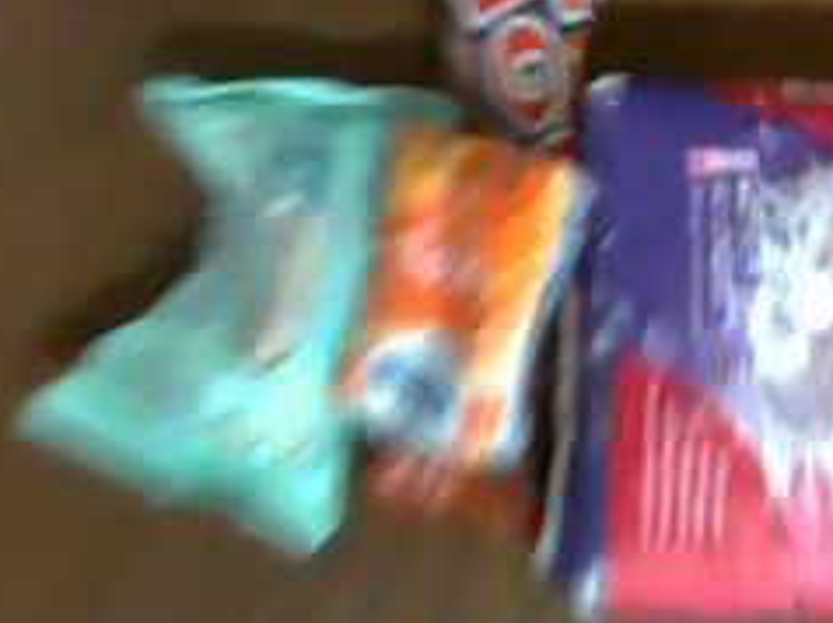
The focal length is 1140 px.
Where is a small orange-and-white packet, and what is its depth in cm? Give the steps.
Location: (463, 260)
Endpoints: (427, 452), (496, 141)
Size in the image = √((496 − 427)² + (452 − 141)²) = 319 px
Real size ≈ 7.4 cm
Distance from the camera = focal length × real size / size in the image = 1140 × 7.4 / 319 = 26.4 cm
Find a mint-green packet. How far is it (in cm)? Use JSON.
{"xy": [250, 295], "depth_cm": 28.5}
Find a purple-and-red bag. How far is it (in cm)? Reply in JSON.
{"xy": [824, 344], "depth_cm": 26.4}
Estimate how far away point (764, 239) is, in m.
0.27
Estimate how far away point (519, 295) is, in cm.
25.7
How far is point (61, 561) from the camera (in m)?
0.32
